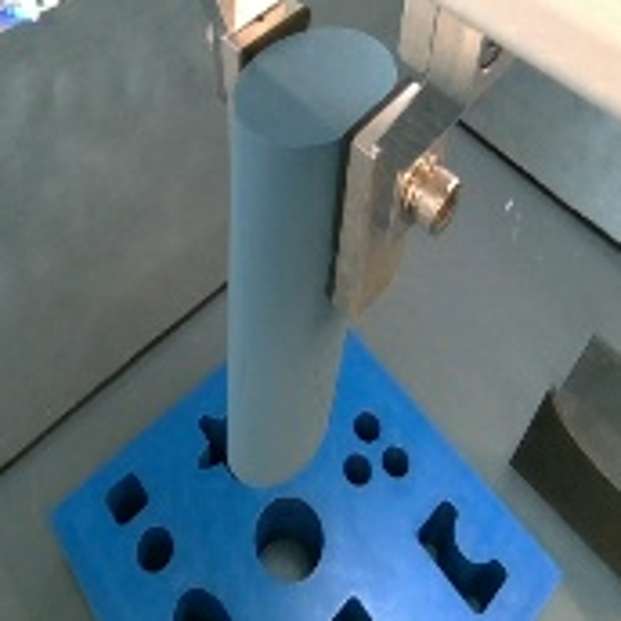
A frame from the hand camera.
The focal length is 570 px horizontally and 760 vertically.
depth from camera for the blue shape-hole block located at (x=232, y=579)
(in mm) Depth: 327 millimeters.
Work out how far the point at (x=377, y=139) is from the blue shape-hole block located at (x=232, y=579). (in mm) Close to 265 millimeters.
Is the point at (x=528, y=23) further back in the scene than the point at (x=37, y=467)? no
